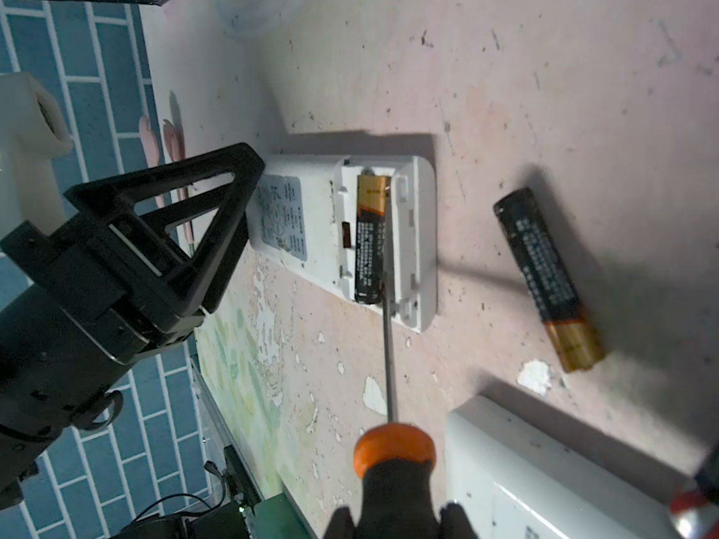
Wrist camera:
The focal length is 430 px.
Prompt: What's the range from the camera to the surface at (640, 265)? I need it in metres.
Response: 0.088

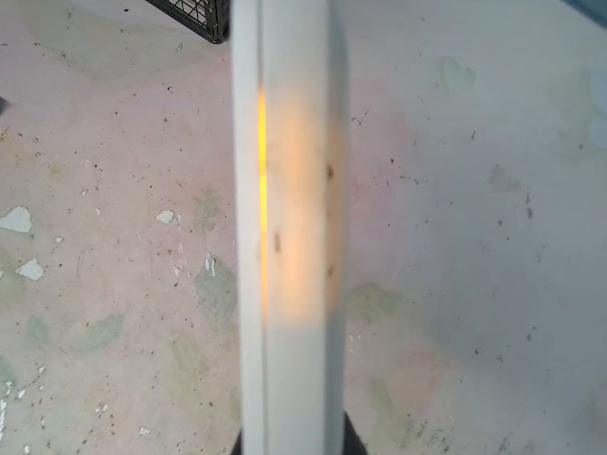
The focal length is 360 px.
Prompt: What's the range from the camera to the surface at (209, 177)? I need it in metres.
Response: 0.284

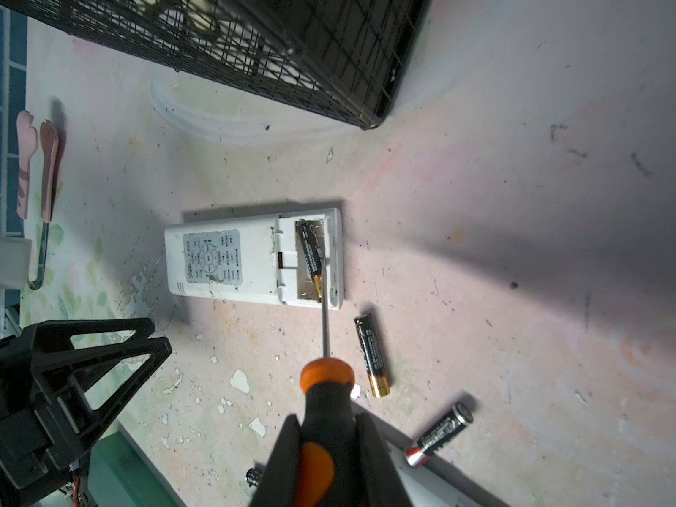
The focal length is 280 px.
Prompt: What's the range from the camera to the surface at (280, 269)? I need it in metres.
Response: 0.178

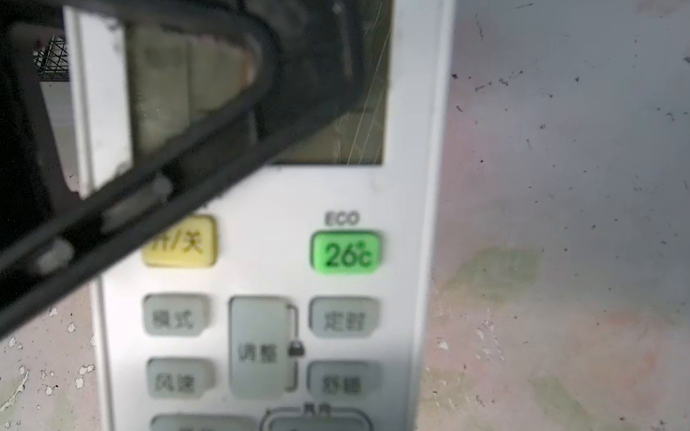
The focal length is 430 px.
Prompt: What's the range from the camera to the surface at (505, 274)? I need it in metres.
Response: 0.257

